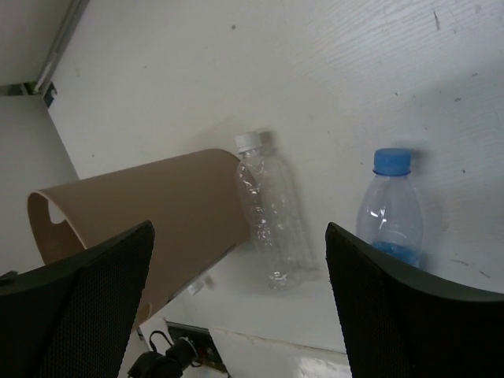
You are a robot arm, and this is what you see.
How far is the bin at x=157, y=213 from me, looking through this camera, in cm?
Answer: 33.6
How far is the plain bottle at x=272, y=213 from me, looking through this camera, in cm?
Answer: 44.7
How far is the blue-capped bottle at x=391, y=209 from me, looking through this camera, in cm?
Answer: 33.8
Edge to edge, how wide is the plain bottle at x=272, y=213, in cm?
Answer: 7.5
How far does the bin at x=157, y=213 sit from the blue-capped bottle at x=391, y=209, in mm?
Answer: 257
